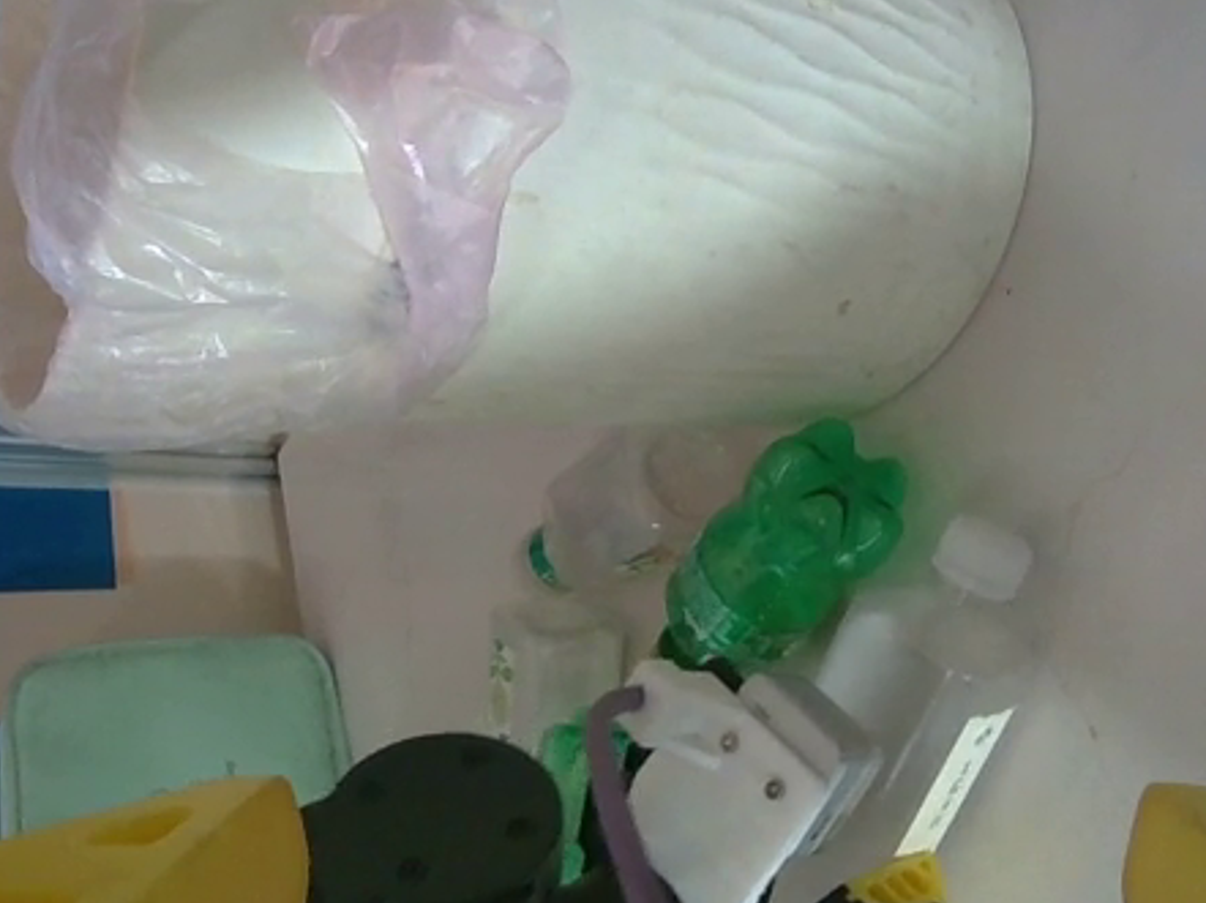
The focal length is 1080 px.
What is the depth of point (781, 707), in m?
0.309
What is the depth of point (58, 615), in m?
0.879
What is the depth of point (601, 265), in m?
0.290
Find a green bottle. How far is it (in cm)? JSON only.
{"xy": [770, 568], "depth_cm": 40.9}
